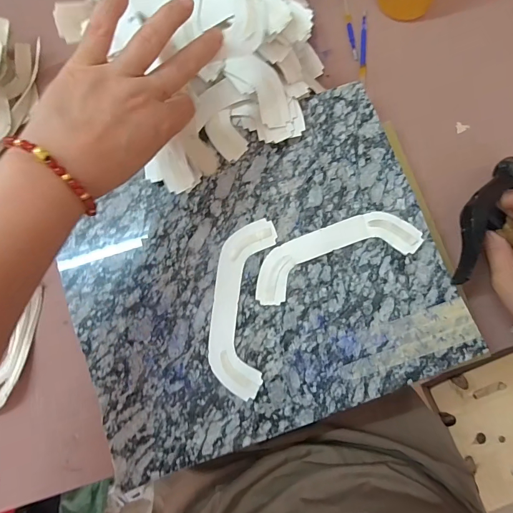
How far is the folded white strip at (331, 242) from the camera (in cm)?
34.7
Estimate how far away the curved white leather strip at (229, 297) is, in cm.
34.1
